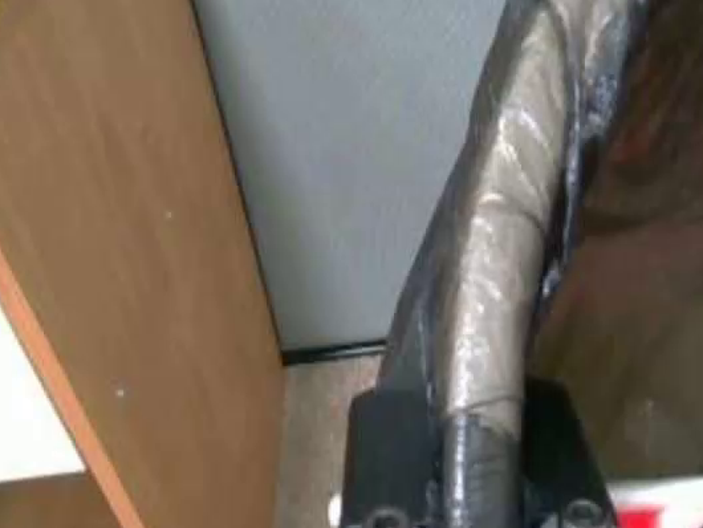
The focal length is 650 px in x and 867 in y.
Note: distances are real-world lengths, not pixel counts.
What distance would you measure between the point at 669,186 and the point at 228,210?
46.0 cm

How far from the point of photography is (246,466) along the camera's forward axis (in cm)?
59.0

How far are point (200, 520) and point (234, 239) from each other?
0.213m

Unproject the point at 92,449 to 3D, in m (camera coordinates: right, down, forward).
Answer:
(-0.139, 0.075, 0.352)

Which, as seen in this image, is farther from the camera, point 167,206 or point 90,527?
point 90,527

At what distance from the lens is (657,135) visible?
194 millimetres

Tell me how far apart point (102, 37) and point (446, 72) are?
27.8 centimetres

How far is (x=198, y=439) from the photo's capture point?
1.590ft

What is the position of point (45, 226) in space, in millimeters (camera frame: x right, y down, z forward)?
(-147, -13, 324)

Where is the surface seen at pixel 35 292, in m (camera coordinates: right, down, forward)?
(-0.147, 0.011, 0.310)

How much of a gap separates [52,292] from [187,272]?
17.5 centimetres

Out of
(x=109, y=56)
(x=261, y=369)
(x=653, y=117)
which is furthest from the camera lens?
(x=261, y=369)

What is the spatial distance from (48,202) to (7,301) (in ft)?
0.145

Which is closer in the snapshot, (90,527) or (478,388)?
(478,388)

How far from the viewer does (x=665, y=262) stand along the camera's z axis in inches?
8.35

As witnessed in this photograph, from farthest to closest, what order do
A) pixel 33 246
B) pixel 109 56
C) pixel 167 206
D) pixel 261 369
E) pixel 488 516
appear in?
pixel 261 369, pixel 167 206, pixel 109 56, pixel 33 246, pixel 488 516

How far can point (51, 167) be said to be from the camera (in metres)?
0.336

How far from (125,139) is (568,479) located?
36.5cm

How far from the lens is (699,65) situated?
0.590ft

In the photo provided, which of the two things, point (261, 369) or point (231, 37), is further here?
point (261, 369)

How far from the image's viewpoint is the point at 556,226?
0.397 ft

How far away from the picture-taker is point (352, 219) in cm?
64.7

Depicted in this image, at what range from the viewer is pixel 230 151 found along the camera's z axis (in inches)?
24.82
